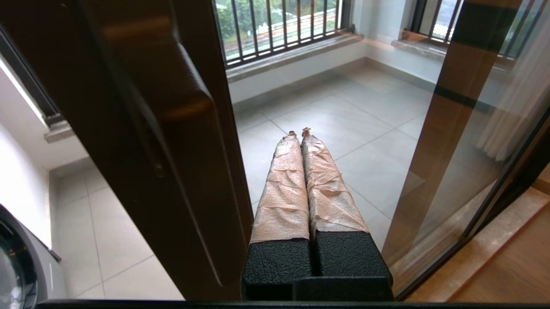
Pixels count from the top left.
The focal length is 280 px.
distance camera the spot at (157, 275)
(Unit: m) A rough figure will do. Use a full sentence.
The camera sees the spot at (157, 275) at a depth of 1.1 metres.
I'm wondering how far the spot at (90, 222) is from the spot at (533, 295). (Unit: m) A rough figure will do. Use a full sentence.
Measured in 3D, the distance from the spot at (533, 295) to the spot at (90, 222) is 1.9 metres.
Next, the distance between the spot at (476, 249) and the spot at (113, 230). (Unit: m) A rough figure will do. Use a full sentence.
The distance from the spot at (476, 249) to the spot at (113, 230) is 1.6 metres.
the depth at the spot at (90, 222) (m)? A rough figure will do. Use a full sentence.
The depth of the spot at (90, 222) is 1.3 metres.
